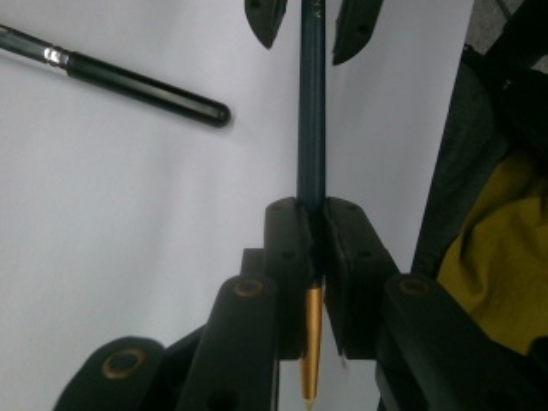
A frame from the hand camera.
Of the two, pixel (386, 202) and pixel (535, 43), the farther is pixel (535, 43).
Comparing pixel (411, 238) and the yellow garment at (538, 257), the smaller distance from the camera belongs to pixel (411, 238).
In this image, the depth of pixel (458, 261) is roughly 25.0 centimetres.
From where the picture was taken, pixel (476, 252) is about 25.6 centimetres away.
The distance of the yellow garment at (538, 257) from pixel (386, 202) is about 12.5 centimetres.
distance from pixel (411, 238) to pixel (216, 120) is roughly 11.2 centimetres
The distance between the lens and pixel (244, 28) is 18.6 centimetres.
